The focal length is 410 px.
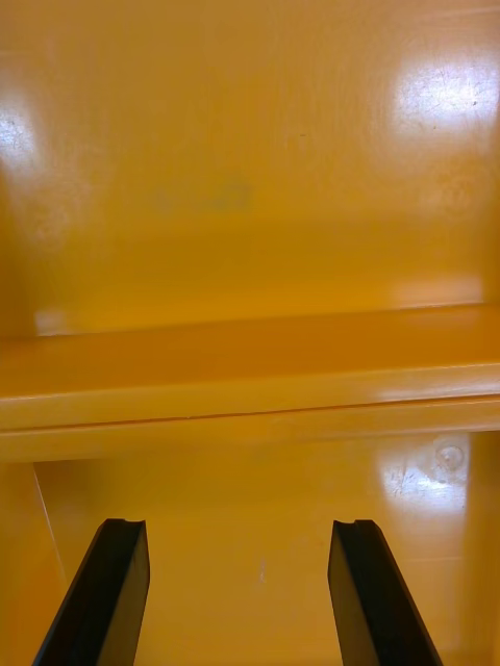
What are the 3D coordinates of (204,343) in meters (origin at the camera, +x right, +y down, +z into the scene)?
(-0.018, 0.005, 0.201)

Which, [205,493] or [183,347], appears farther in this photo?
[205,493]

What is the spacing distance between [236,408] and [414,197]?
135 millimetres

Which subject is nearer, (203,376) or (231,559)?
(203,376)

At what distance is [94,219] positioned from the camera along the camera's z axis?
205 millimetres

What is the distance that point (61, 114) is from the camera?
190 millimetres

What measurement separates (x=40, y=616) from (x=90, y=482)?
0.09m

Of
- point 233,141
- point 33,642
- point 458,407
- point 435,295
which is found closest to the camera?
point 458,407

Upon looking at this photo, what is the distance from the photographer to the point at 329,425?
17.1 cm

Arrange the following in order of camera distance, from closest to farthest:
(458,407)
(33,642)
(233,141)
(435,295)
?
(458,407) < (233,141) < (435,295) < (33,642)

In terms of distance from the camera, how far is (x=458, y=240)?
209 mm

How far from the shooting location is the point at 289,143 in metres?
0.19

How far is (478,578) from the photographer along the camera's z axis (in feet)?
0.93

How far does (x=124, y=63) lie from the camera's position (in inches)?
7.21

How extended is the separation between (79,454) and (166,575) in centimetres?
15.8

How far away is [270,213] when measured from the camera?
204 millimetres

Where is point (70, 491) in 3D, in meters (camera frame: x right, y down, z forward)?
(-0.108, 0.100, 0.258)

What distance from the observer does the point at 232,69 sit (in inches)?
7.24

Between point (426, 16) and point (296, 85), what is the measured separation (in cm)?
6.2

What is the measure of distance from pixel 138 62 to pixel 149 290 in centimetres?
10.5

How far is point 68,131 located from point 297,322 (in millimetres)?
145

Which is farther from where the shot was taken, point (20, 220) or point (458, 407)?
point (20, 220)

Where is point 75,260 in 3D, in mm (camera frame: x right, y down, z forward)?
(-86, -37, 212)
